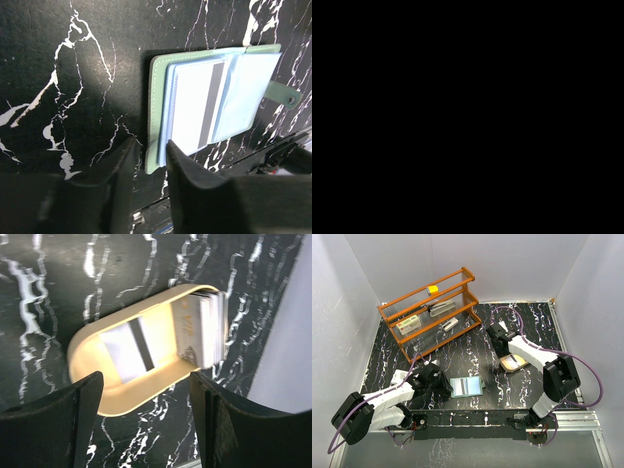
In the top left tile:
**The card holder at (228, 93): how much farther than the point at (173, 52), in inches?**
~1.8 in.

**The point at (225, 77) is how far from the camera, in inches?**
~6.5 in.

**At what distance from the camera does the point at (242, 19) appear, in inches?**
~6.2 in.

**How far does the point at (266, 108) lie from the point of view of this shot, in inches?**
~10.5 in.

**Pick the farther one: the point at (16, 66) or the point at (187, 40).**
The point at (187, 40).

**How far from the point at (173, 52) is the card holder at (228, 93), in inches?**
~3.0 in.

